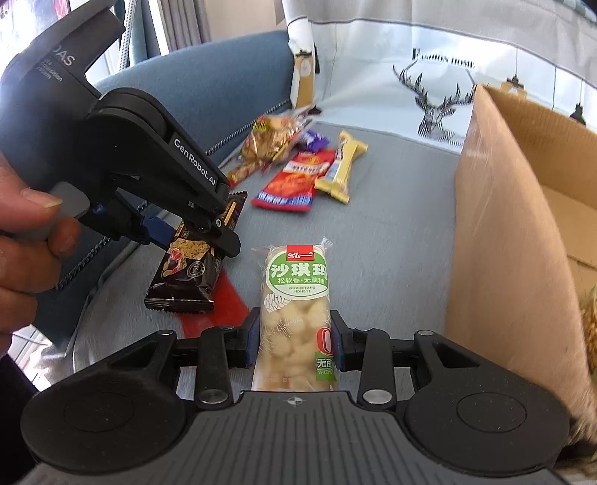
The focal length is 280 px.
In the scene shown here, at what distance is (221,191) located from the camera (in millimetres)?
139

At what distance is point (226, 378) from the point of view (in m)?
0.07

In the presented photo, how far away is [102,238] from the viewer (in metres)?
0.21

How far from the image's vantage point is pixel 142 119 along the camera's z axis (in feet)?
0.29

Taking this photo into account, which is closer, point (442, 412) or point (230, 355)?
point (442, 412)

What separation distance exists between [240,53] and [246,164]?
0.626 ft

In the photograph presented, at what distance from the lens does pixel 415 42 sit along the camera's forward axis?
0.39 meters

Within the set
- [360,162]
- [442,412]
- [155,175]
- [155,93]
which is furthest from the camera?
[360,162]

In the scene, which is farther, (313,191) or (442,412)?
(313,191)

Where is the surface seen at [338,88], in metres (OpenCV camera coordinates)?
(0.086, -0.321, 0.483)

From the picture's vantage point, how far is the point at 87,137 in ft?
0.27

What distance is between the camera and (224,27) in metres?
0.69

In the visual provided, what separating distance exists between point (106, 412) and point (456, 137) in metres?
0.52

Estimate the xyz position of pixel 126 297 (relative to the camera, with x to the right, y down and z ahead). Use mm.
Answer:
(-151, 42, 214)

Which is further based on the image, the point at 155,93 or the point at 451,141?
the point at 451,141

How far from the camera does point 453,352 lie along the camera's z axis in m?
0.07

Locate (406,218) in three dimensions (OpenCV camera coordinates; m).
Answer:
(0.112, -0.033, 0.265)

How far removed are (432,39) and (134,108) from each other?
55.3 cm

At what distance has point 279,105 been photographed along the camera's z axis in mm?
437

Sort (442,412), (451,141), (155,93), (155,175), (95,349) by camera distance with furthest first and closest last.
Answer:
(451,141) → (155,93) → (95,349) → (155,175) → (442,412)

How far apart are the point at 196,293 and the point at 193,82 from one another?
0.25 metres

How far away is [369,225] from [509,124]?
0.22 meters

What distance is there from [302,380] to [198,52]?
40.2 cm
